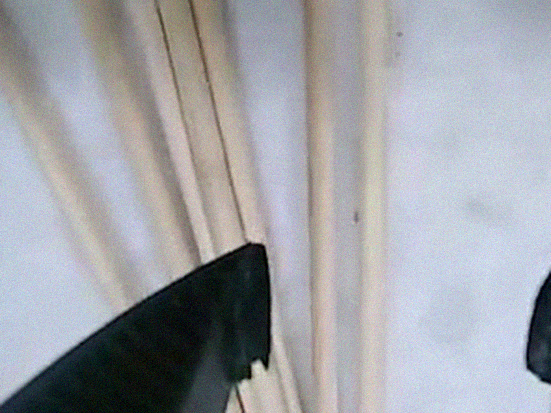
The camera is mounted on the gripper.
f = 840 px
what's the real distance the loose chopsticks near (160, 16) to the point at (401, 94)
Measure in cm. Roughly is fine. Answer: 5
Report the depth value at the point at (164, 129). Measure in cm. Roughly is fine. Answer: 17
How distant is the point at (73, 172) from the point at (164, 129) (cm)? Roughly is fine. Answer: 2
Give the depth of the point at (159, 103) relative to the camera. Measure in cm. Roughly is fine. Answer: 17
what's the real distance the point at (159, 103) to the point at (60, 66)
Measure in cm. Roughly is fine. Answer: 2
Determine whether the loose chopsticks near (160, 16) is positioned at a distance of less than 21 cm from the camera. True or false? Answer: True.
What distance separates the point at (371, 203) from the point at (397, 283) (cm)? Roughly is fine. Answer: 2
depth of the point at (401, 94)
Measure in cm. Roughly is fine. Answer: 17
